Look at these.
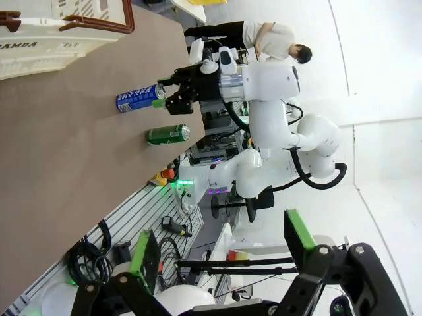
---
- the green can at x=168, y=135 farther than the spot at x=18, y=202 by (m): 0.377
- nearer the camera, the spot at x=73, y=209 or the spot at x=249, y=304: spot at x=249, y=304
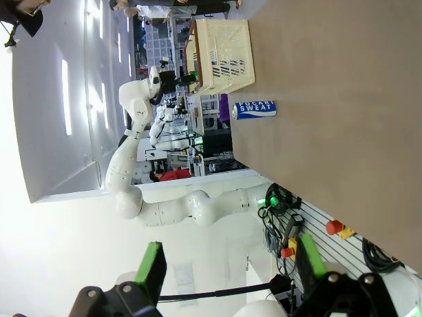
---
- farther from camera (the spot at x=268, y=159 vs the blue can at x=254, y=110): spot at x=268, y=159
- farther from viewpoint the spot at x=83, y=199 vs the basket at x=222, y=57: spot at x=83, y=199
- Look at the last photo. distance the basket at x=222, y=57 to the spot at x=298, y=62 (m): 0.332
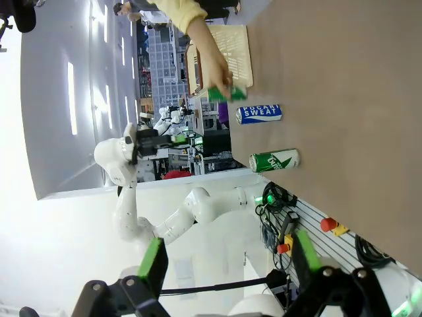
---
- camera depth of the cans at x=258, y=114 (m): 0.688
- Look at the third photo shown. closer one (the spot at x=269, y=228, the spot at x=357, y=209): spot at x=357, y=209
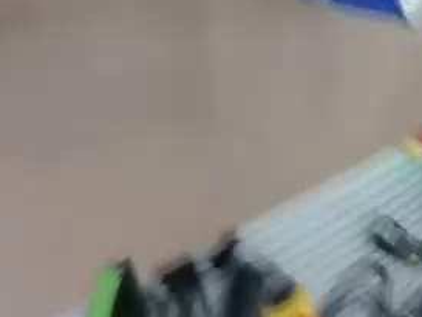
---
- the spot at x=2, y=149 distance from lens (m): 0.421
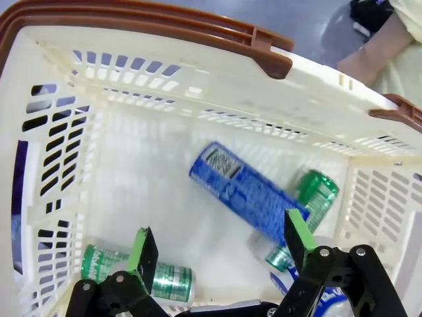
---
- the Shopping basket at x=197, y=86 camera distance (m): 0.168
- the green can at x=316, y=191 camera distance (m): 0.274
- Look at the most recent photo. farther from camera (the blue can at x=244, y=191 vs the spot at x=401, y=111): blue can at x=244, y=191
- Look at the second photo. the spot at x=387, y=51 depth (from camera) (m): 0.304
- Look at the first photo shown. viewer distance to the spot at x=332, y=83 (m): 3.930
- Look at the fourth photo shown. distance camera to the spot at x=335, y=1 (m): 0.479
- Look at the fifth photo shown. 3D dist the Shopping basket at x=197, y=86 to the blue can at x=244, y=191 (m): 0.132
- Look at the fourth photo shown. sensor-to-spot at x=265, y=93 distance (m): 0.542
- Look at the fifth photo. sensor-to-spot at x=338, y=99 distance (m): 0.128
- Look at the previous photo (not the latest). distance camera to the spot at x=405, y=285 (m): 1.082
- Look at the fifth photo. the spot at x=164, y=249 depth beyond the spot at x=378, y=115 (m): 0.161
